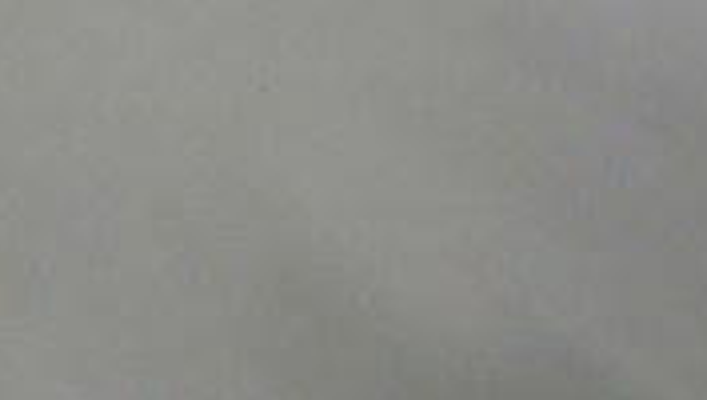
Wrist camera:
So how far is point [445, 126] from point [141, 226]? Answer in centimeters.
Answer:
6.0
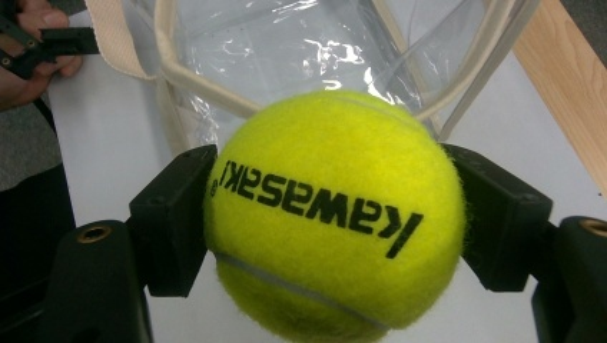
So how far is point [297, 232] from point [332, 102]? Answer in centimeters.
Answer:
3.4
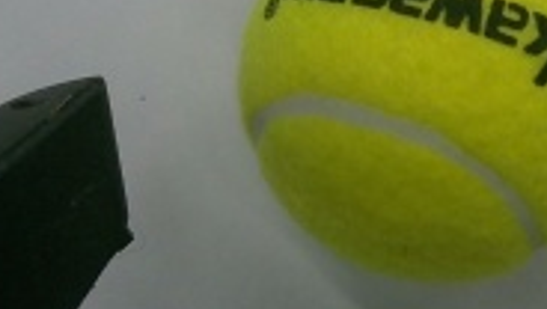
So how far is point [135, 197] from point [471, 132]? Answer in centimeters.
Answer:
9.6
